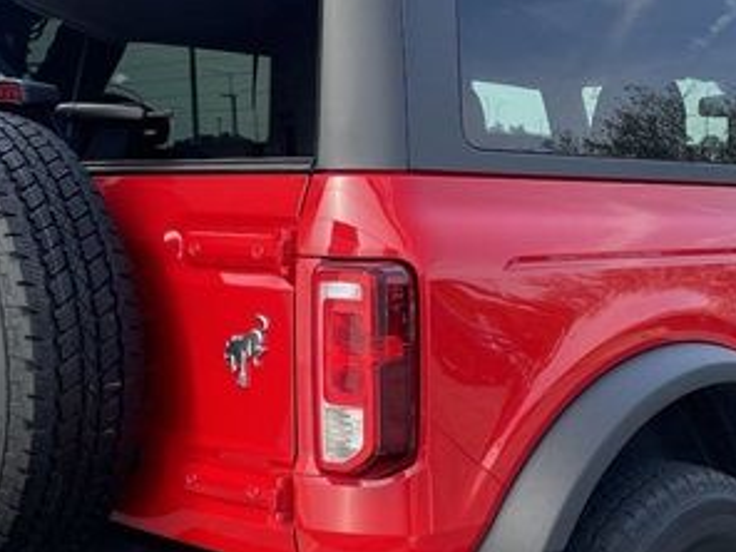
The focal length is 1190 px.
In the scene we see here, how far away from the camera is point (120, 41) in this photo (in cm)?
305

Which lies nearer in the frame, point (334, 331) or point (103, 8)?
point (334, 331)

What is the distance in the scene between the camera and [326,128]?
2.07 meters

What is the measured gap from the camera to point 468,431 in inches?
80.8

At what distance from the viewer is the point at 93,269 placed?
86.8 inches

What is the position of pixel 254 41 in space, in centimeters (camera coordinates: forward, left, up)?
(263, 24, 50)

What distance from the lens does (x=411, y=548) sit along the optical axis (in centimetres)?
201

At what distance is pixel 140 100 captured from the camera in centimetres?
296

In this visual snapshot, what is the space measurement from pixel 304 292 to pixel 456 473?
41 centimetres

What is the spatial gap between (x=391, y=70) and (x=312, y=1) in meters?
0.47

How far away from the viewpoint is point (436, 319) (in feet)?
6.57

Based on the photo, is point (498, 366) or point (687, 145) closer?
point (498, 366)

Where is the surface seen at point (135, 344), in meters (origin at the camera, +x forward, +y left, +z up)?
(2.22, 0.42, -0.13)

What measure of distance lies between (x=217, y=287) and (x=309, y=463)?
1.24 feet

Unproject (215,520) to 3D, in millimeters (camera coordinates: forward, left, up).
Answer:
(2230, 283, -457)

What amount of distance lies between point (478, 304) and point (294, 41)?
78cm

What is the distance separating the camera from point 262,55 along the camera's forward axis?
8.62ft

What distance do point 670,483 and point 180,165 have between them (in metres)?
1.16

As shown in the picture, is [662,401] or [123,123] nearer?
[662,401]

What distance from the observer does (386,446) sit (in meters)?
1.98

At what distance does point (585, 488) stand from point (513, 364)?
266 mm
